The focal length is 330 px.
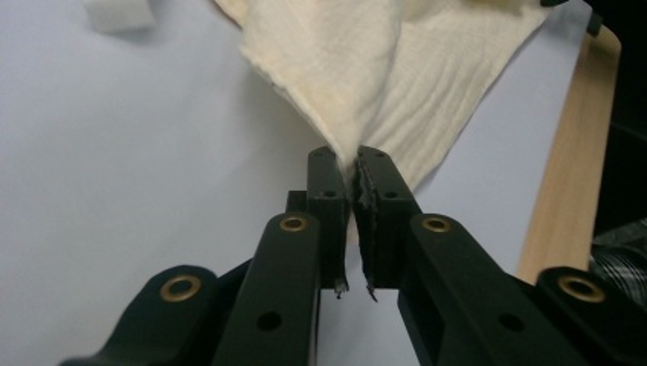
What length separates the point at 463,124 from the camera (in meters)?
0.187

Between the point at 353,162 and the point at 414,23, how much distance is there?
0.499 ft

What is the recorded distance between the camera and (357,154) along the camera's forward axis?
0.364 feet

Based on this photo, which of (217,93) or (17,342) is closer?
(17,342)

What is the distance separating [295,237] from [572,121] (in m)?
0.274

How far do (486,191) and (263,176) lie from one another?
0.371ft

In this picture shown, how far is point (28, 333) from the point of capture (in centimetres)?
9.6

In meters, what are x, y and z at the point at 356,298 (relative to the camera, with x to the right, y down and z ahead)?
(0.012, 0.044, 0.127)

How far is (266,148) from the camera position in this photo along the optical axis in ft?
0.487

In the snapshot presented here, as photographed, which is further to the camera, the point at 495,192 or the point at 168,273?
the point at 495,192

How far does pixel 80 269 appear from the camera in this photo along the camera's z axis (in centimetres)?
10.8

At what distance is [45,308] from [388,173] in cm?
11.1

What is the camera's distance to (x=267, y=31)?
5.69 inches

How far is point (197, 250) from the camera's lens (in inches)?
4.72

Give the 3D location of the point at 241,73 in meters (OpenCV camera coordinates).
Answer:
(-0.041, -0.055, 0.166)

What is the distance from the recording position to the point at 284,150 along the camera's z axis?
151mm
